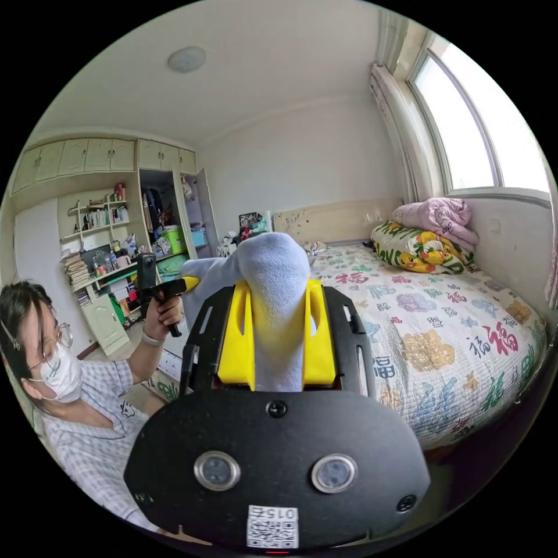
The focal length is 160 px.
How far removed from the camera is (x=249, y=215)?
3072 millimetres

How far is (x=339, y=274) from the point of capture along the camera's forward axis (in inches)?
53.49

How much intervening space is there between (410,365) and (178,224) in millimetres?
3819

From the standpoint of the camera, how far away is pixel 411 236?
1.03 metres

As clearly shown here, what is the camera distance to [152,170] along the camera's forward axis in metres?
2.05

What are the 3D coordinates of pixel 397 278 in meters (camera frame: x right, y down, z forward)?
(0.893, -0.039, 1.048)

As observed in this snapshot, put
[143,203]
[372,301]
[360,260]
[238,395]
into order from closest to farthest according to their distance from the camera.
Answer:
[238,395] → [372,301] → [360,260] → [143,203]

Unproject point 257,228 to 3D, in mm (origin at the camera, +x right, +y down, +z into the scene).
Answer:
(-400, -973, 2817)

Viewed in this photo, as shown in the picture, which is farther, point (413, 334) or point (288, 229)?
point (288, 229)

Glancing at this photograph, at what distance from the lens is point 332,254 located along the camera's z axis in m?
2.10

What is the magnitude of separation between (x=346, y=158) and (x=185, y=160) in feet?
10.82

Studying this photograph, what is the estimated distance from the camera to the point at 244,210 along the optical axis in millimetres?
3067

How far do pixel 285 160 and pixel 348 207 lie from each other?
4.657 ft

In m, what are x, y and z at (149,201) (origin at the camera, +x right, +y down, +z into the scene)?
(-2.372, -1.474, 2.201)

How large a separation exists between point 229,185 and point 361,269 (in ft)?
9.95

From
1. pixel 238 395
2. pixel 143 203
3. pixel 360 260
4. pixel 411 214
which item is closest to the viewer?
pixel 238 395

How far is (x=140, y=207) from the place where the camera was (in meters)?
2.02

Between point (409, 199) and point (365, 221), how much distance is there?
2.913ft

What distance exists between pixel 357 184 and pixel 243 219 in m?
2.25

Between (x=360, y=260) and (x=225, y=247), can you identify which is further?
(x=225, y=247)

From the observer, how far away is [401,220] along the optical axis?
1.40 metres

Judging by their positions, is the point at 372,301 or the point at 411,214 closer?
the point at 372,301

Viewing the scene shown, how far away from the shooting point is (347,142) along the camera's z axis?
204.8cm
